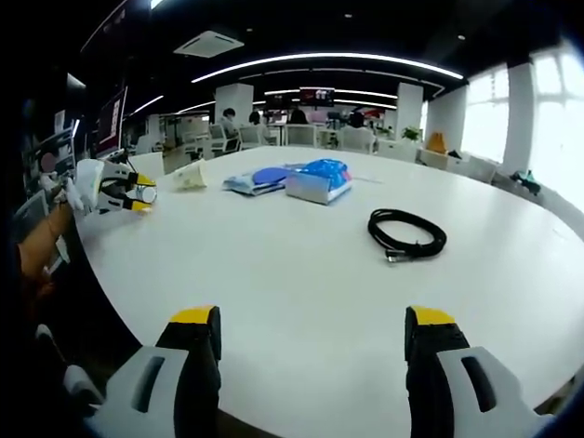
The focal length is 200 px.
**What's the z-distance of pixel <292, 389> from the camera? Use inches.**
3.9 in

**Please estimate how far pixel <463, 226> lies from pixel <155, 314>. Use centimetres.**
52.9 cm

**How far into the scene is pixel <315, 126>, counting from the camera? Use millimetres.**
3189 mm

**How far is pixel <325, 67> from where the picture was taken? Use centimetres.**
401.6 cm

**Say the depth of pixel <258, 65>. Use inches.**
160.5 in

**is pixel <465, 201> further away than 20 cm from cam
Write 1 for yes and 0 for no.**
1

